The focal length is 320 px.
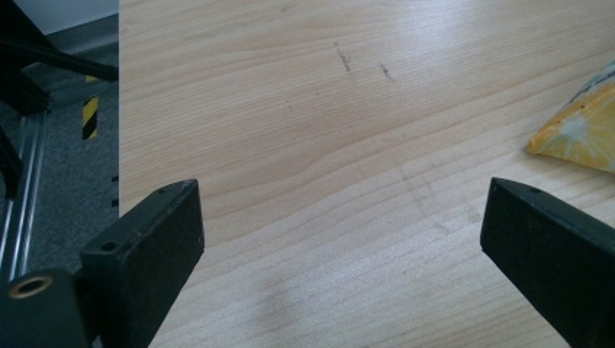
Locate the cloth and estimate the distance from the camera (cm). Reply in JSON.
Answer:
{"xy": [580, 122], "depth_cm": 13.8}

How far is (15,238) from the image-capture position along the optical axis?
0.919 metres

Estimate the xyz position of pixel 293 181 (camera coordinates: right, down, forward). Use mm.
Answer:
(-7, 4, 164)

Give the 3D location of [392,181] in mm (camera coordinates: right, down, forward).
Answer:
(42, 4, 157)

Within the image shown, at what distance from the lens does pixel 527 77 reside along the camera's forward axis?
180 mm

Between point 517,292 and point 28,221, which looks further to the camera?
point 28,221

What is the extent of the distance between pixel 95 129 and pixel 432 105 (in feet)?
4.063

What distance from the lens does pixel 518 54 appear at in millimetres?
189

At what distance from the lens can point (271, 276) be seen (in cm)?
14.1

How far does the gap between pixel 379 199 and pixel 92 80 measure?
144.4cm

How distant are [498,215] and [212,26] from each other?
0.763 ft

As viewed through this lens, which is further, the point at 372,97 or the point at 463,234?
the point at 372,97

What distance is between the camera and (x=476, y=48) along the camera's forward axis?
0.641ft

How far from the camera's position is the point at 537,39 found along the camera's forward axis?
19.3cm

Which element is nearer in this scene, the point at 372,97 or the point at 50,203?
the point at 372,97

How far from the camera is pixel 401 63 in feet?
0.646

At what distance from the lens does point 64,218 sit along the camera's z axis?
0.934 metres

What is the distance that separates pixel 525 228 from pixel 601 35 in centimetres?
19.1
